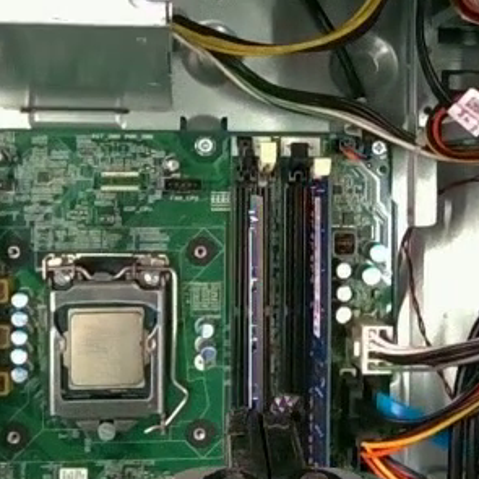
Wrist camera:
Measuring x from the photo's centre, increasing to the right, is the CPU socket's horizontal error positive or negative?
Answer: negative
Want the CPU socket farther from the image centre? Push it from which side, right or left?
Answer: right
